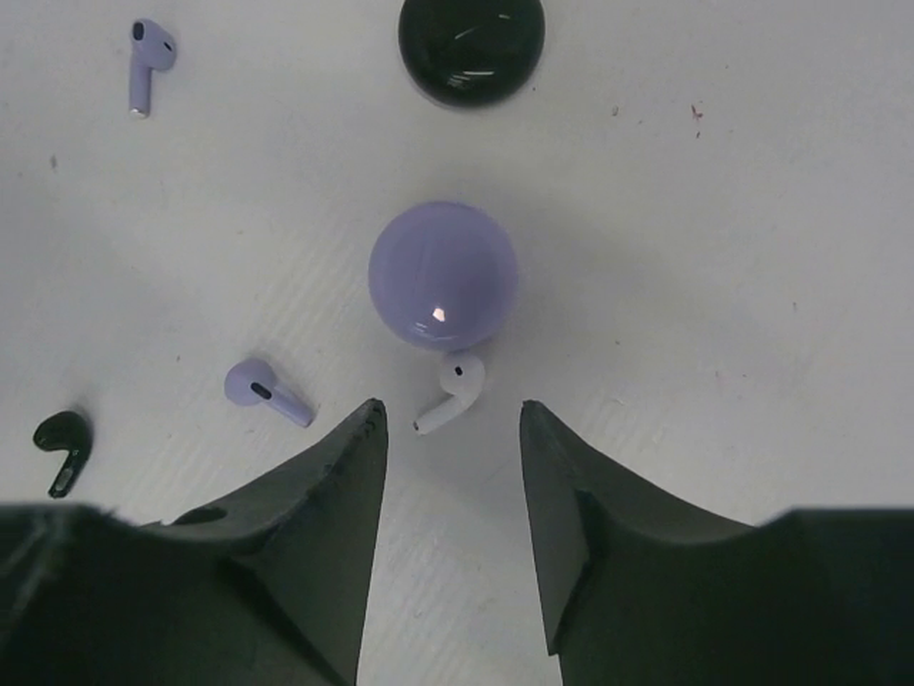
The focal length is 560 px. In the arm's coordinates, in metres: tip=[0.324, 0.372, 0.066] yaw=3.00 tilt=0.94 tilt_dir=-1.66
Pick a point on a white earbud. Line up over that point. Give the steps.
White earbud: pixel (457, 395)
Going straight down, the gripper lands at: (464, 404)
Offset right in the picture ≈ -0.003 m
Offset up in the picture ≈ 0.004 m
Picture right, in the arm's axes = (cos(yaw), sin(yaw)) = (cos(3.00), sin(3.00)) = (-0.990, 0.141)
Picture up, in the arm's axes = (-sin(yaw), cos(yaw)) = (-0.141, -0.990)
Move = offset right * picture right + offset up * picture up = -0.003 * (-0.990, 0.141) + 0.004 * (-0.141, -0.990) = (0.002, -0.004) m
Target = tip + move = (0.324, 0.372) + (0.002, -0.004) = (0.326, 0.368) m
Distance to move = sqrt(0.002^2 + (-0.004)^2) = 0.004 m
Already lined up (within 0.02 m)? 0.004 < 0.02, so yes
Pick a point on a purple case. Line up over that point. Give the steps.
Purple case: pixel (444, 276)
Going straight down, the gripper lands at: (464, 404)
Offset right in the picture ≈ -0.005 m
Offset up in the picture ≈ 0.042 m
Picture right, in the arm's axes = (cos(yaw), sin(yaw)) = (cos(3.00), sin(3.00)) = (-0.990, 0.141)
Picture up, in the arm's axes = (-sin(yaw), cos(yaw)) = (-0.141, -0.990)
Move = offset right * picture right + offset up * picture up = -0.005 * (-0.990, 0.141) + 0.042 * (-0.141, -0.990) = (-0.001, -0.042) m
Target = tip + move = (0.324, 0.372) + (-0.001, -0.042) = (0.323, 0.330) m
Distance to move = sqrt((-0.001)^2 + (-0.042)^2) = 0.042 m
Already lined up (within 0.02 m)? 0.042 >= 0.02, so no
